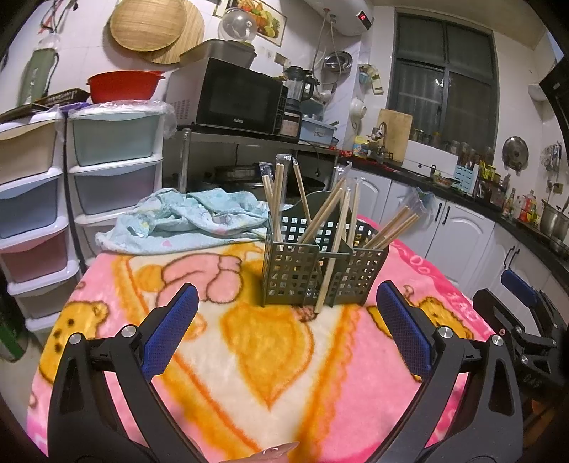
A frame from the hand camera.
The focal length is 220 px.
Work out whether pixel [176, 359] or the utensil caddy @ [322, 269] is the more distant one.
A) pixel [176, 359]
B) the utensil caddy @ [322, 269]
B
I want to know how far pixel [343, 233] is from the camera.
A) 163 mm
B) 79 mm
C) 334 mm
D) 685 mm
C
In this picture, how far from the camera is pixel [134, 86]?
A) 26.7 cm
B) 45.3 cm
B
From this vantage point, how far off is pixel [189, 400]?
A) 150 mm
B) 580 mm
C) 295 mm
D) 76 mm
A
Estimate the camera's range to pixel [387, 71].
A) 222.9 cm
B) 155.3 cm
B
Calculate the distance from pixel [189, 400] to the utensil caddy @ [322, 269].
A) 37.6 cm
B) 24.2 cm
B
